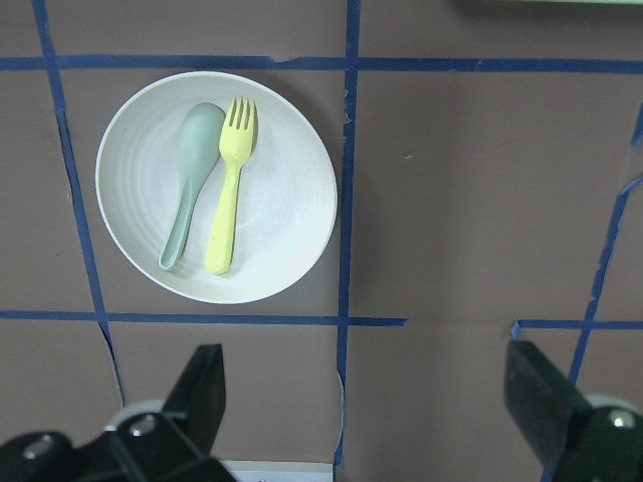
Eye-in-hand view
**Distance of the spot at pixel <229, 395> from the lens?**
49.8 centimeters

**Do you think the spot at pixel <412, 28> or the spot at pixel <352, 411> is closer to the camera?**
the spot at pixel <412, 28>

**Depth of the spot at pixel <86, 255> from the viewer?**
43.6 centimeters

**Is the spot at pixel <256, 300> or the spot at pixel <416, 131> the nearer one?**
the spot at pixel <416, 131>

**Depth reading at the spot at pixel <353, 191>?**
40.8 centimeters

